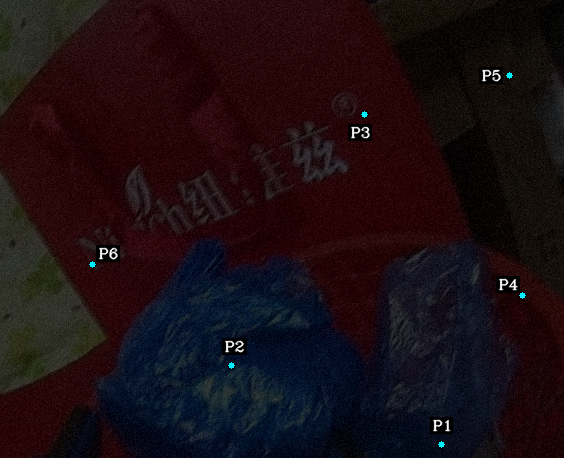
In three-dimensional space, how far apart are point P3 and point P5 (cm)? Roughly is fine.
30
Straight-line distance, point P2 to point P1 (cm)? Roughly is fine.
6
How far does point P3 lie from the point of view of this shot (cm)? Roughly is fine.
25
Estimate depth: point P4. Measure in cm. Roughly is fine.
16
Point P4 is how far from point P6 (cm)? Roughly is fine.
36
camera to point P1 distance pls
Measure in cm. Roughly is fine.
11
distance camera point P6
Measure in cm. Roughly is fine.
40
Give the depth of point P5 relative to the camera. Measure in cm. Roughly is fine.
45
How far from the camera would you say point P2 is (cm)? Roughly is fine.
10
